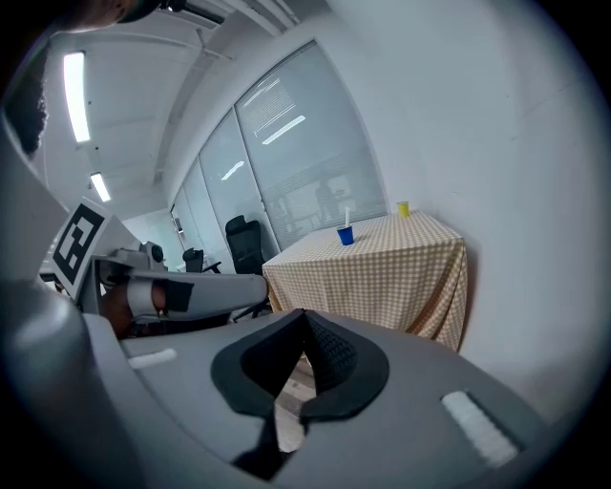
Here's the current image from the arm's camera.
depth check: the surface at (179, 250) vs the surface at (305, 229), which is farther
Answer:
The surface at (179, 250).
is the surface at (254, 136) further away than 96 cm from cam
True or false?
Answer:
True.
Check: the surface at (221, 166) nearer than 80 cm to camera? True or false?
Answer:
False.
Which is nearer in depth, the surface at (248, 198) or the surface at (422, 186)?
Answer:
The surface at (422, 186).
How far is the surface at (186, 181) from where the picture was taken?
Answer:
227 cm.
